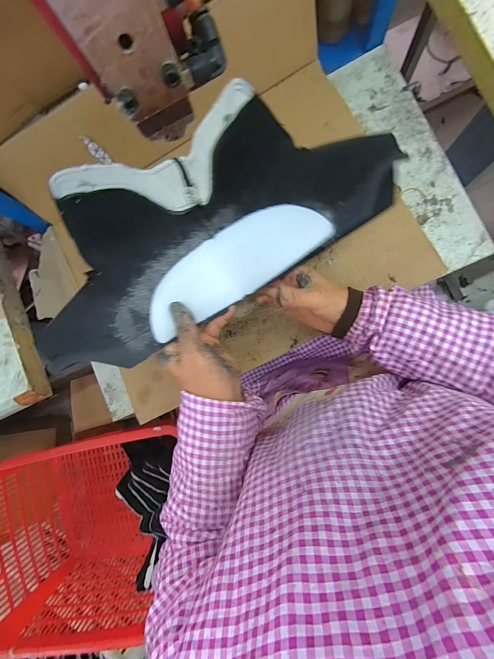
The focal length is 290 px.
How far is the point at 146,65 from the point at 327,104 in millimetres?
431

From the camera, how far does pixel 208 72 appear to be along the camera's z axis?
0.157 m

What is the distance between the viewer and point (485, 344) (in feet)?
0.928

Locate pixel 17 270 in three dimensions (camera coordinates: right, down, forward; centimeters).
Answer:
(-43.0, -11.1, 54.2)

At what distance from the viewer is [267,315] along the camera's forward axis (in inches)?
17.84

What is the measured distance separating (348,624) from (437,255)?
43.5 centimetres

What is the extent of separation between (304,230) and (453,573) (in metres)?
0.267

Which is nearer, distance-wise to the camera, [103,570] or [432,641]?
[432,641]

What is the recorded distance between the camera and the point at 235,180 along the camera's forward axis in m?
0.318

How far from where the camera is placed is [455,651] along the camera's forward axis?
0.118m

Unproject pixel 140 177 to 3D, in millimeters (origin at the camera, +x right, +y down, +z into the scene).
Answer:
(-115, -165, 313)

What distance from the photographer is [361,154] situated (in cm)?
26.9

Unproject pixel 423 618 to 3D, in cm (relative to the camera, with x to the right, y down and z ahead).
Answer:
(8.1, 13.3, 13.4)

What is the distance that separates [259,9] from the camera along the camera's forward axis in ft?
1.348

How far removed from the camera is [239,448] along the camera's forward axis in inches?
12.09

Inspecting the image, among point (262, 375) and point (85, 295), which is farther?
point (262, 375)

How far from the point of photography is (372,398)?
297mm

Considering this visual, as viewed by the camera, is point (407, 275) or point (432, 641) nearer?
point (432, 641)

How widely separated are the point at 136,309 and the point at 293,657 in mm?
275

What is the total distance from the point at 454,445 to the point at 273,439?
0.171 m

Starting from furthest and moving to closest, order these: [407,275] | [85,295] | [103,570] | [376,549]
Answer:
[103,570] > [407,275] > [85,295] > [376,549]

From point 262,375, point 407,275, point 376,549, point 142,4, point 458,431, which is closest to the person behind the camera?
point 142,4

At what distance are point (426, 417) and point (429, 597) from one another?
0.492ft
